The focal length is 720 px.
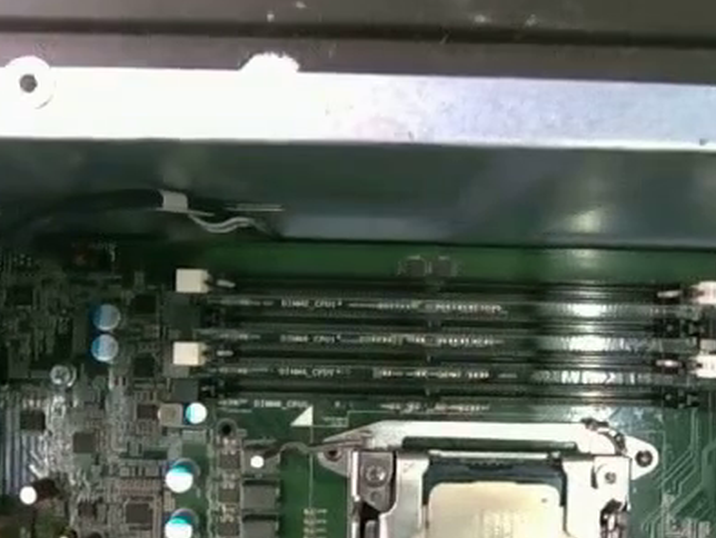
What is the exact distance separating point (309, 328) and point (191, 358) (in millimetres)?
38

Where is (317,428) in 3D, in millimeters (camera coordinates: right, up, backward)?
(-12, -48, -215)

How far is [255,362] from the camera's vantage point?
0.214 m

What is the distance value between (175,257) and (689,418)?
0.542 ft

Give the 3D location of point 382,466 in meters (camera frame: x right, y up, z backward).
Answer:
(0.007, -0.059, -0.210)

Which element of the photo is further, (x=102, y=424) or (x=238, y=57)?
(x=102, y=424)

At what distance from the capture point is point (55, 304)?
21.4 centimetres

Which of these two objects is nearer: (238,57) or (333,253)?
(238,57)

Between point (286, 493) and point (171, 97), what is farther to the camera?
point (286, 493)

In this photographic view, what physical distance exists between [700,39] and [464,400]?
0.158 meters

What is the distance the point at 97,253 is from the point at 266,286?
0.172 feet

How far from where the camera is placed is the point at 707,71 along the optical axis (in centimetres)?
7.2

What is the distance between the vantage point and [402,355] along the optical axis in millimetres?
217

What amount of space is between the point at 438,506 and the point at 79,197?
130 millimetres

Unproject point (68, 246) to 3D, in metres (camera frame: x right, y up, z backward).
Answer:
(-0.088, 0.007, -0.216)

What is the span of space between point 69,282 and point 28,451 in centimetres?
5.3

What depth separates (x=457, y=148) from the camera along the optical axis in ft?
0.237

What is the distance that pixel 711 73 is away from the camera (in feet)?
0.236

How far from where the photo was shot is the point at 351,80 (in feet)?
0.231

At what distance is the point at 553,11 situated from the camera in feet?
0.231

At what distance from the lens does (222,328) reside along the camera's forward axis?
209mm
